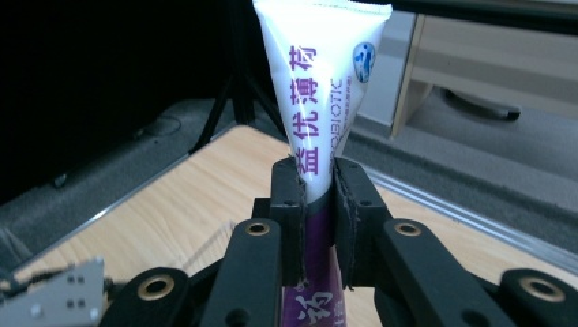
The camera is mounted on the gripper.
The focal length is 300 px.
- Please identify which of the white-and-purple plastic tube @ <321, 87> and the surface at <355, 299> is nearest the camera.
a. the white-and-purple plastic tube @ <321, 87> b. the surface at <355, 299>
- a
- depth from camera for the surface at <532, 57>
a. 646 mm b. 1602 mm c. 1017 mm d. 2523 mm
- c
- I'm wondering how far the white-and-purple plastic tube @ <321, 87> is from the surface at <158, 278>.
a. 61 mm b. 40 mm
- a
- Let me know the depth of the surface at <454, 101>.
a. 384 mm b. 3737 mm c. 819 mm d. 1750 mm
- d
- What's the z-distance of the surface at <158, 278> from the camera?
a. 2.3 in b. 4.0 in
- a
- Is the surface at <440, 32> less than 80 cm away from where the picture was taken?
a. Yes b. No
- b
